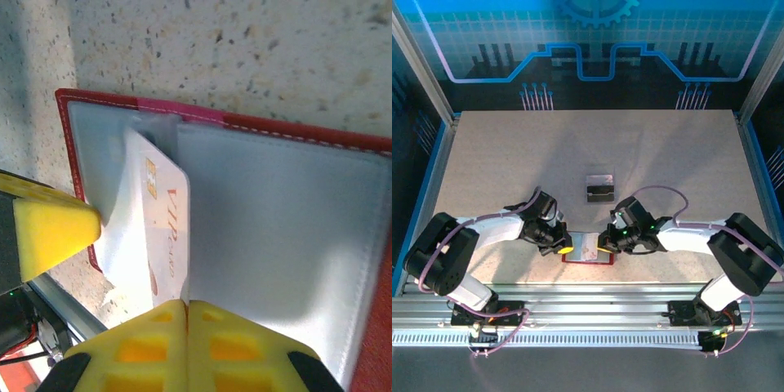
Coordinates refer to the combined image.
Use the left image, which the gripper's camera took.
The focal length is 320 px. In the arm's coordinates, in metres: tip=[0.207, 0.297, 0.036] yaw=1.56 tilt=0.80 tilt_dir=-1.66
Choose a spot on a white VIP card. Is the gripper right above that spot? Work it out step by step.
White VIP card: at (164, 221)
Where the gripper would land: (236, 283)
Gap right in the image ≈ -0.025 m
Gap up in the image ≈ 0.018 m
Image right, in the arm's axes = (cos(yaw), sin(yaw)) = (cos(1.56), sin(1.56)) = (0.011, 1.000)
Image up, in the arm's axes = (-sin(yaw), cos(yaw)) = (-1.000, 0.011)
Move = gap right · image right + gap up · image up = -0.025 · (0.011, 1.000) + 0.018 · (-1.000, 0.011) = (-0.018, -0.025) m
Goal = tip + move = (0.207, 0.297) + (-0.018, -0.025) = (0.189, 0.272) m
Distance to move = √((-0.018)² + (-0.025)²) = 0.031 m
Lined up (within 0.02 m)? 0.031 ≥ 0.02, so no
